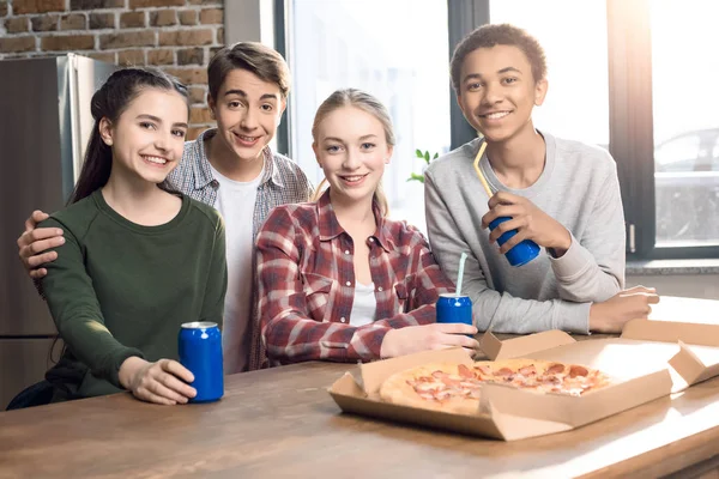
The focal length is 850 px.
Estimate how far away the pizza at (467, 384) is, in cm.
132.0
